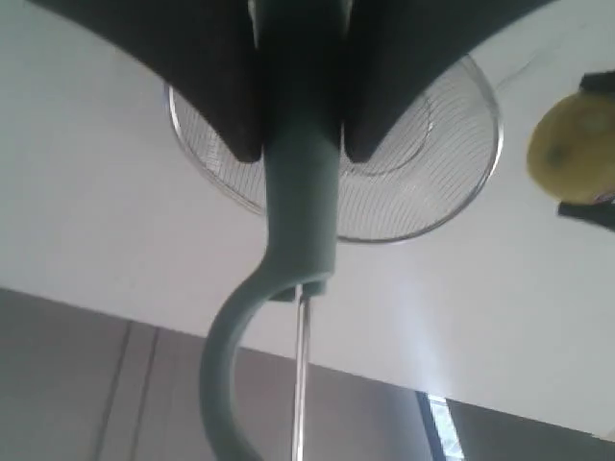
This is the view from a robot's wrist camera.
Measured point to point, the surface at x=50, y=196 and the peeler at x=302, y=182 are 48.8 centimetres apart.
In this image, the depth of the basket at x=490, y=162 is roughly 43.8 centimetres.
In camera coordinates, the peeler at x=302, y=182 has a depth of 10.6 centimetres.
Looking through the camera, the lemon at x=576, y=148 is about 22.7 centimetres away.
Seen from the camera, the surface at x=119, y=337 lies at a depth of 104.3 centimetres.
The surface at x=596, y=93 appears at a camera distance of 22.8 centimetres.
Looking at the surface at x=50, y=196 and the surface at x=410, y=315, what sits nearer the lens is the surface at x=50, y=196.
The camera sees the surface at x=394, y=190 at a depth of 51.6 centimetres.
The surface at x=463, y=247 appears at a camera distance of 60.6 centimetres.
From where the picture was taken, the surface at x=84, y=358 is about 97.0 centimetres away.
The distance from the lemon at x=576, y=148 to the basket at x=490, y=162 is 21.7 centimetres.
